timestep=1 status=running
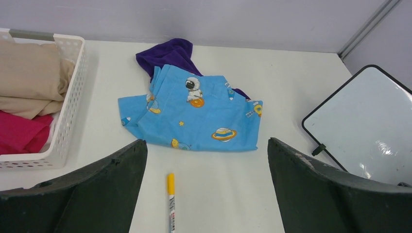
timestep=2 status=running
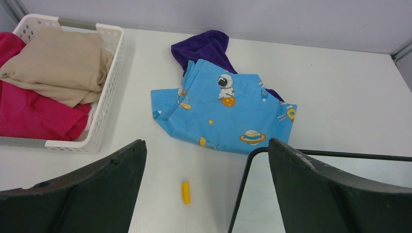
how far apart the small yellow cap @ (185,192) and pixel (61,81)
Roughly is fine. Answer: approximately 31 cm
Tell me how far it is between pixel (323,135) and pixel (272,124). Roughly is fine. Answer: approximately 15 cm
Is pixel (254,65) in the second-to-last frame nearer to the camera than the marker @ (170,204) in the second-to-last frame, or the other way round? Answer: the marker @ (170,204) in the second-to-last frame
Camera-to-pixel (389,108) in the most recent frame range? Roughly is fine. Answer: approximately 61 cm
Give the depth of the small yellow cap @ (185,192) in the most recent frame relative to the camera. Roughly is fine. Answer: approximately 41 cm
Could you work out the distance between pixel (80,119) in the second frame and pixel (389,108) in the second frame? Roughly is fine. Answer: approximately 80 cm
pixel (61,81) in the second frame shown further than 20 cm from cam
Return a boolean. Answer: true
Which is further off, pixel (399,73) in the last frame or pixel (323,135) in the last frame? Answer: pixel (399,73) in the last frame
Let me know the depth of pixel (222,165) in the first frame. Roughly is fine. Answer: approximately 46 cm
